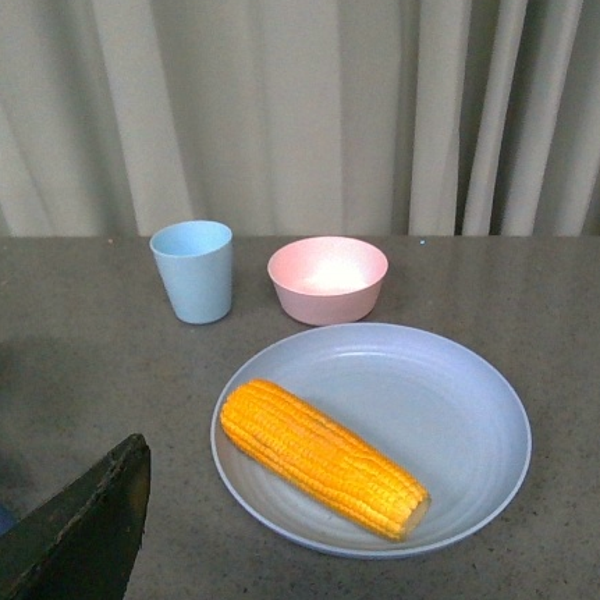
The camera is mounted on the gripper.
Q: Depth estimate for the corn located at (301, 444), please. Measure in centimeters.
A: 36.3 centimeters
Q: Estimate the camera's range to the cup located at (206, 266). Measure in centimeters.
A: 51.8 centimeters
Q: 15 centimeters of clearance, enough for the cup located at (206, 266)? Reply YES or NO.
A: YES
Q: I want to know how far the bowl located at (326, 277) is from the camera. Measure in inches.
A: 24.2 inches
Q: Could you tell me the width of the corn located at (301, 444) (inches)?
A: 1.9 inches
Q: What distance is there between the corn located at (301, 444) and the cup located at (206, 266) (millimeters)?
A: 225 millimeters
